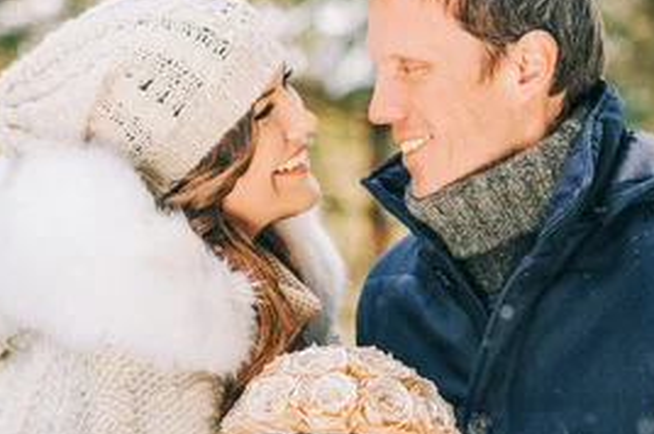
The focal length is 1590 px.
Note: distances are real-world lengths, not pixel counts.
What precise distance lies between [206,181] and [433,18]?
49 cm

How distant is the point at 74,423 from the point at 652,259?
95 centimetres

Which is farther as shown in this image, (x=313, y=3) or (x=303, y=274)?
(x=313, y=3)

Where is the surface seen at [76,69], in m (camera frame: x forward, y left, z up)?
(2.76, 0.43, 0.26)

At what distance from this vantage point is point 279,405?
94.0 inches

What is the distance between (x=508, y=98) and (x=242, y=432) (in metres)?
0.74

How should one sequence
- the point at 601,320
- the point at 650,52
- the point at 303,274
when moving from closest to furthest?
the point at 601,320
the point at 303,274
the point at 650,52

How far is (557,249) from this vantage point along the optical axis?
2.54m

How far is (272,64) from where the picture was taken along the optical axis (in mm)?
2866

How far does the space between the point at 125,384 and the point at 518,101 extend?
82 cm

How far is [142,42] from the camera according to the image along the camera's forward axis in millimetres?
2745

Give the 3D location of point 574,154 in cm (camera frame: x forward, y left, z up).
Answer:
(258, -40, 10)

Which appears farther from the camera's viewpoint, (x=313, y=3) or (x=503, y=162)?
(x=313, y=3)

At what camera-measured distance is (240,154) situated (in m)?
2.84

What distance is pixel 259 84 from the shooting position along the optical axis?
9.28ft

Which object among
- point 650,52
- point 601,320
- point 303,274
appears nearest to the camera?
point 601,320

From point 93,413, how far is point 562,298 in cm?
77

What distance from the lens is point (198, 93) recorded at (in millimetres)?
2742

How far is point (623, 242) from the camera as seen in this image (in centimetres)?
257

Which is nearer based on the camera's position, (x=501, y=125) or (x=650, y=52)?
(x=501, y=125)

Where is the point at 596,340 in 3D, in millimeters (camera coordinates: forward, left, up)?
(2524, -426, -195)

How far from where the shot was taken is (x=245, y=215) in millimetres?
2925

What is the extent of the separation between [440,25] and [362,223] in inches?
367
